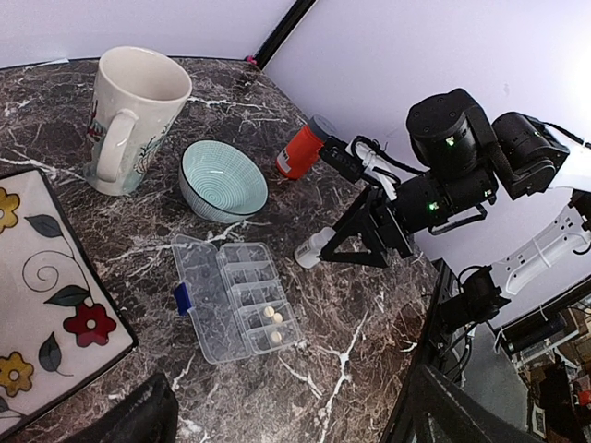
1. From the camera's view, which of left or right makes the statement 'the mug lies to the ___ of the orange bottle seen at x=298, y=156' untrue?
Right.
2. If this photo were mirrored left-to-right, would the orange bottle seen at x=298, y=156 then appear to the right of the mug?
No.
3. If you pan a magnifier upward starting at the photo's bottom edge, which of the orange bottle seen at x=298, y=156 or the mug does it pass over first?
The orange bottle.
